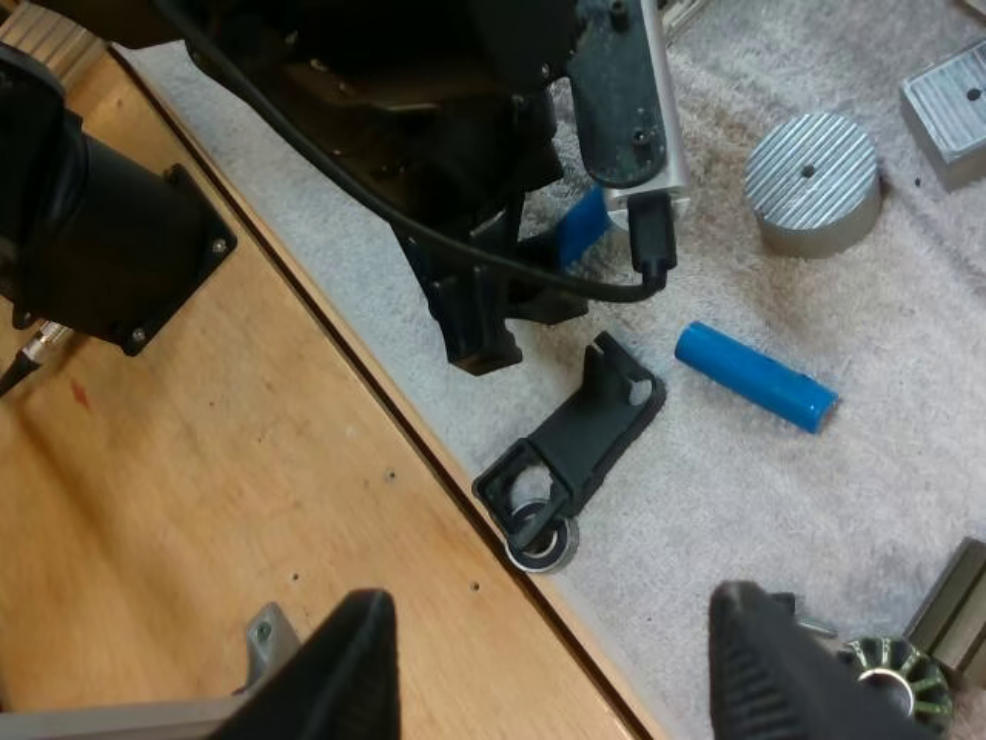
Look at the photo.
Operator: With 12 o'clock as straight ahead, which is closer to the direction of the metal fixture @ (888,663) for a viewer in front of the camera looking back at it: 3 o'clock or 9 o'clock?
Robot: 9 o'clock
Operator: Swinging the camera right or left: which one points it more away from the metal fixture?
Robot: left
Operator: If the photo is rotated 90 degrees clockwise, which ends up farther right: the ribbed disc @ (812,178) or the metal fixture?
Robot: the ribbed disc
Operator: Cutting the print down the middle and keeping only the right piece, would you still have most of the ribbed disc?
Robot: yes
